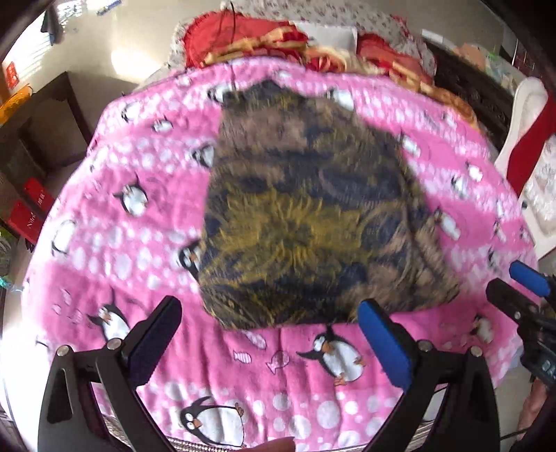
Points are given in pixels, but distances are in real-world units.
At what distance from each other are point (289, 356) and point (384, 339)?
8.9 centimetres

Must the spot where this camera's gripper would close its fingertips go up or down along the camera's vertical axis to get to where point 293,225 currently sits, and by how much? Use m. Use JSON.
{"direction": "up", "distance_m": 0.044}

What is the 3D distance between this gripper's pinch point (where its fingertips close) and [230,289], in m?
0.029

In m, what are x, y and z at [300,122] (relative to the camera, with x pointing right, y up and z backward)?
(0.039, 0.142, -0.235)

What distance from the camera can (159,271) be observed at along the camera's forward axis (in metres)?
0.172

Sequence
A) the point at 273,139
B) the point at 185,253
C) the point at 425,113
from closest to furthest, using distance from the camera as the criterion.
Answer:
the point at 185,253
the point at 273,139
the point at 425,113

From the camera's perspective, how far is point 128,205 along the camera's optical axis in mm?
198

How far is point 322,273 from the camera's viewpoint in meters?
0.147

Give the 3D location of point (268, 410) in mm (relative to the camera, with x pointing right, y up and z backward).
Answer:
(-1, -129, -120)

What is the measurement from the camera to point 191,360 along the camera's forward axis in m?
0.138

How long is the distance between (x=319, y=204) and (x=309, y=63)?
37.6 centimetres

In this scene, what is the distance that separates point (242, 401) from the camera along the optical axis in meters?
0.124

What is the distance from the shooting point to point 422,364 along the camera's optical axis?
0.169 ft

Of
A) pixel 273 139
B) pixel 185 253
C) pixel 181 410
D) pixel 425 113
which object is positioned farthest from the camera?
pixel 425 113

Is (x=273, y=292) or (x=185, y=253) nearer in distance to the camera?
(x=273, y=292)

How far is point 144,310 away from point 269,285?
0.113m

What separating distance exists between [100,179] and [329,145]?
28.8cm

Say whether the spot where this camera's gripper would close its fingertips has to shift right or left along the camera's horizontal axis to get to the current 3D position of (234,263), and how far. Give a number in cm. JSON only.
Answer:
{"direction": "left", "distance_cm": 2.5}

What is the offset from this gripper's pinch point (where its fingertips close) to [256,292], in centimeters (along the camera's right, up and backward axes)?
(-0.8, -0.3, -0.9)

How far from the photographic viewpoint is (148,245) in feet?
0.597

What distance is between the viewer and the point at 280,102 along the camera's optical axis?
0.265 meters

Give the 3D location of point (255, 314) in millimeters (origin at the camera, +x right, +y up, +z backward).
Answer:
(-9, -51, -134)

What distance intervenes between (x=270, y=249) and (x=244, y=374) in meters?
0.098

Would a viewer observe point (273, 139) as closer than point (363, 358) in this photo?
No

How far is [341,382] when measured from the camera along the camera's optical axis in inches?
5.11

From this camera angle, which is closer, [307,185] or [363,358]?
[363,358]

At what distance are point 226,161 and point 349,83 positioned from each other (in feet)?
0.962
